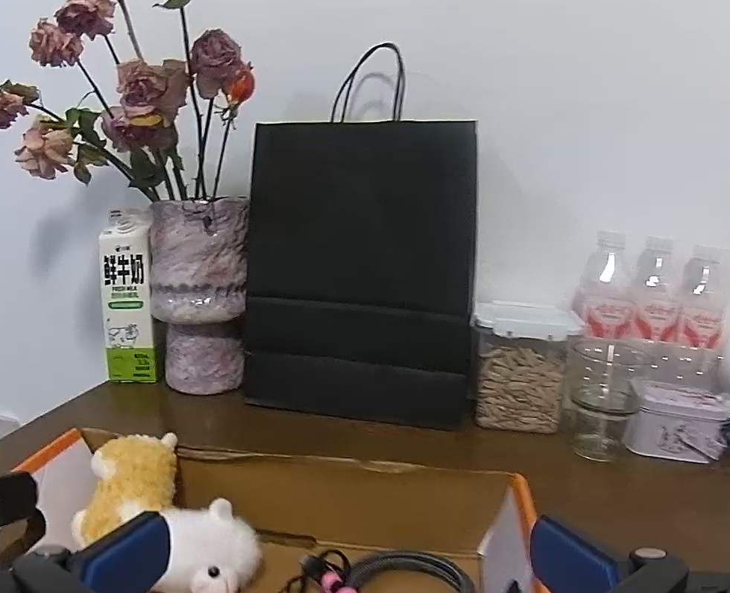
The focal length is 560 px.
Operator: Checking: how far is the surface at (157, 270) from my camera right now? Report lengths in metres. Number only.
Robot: 0.649
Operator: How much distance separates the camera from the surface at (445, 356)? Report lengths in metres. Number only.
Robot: 0.580
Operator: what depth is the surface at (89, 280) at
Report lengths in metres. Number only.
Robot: 0.819
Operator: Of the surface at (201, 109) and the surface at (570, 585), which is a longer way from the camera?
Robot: surface at (201, 109)
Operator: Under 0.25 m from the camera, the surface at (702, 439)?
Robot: nope
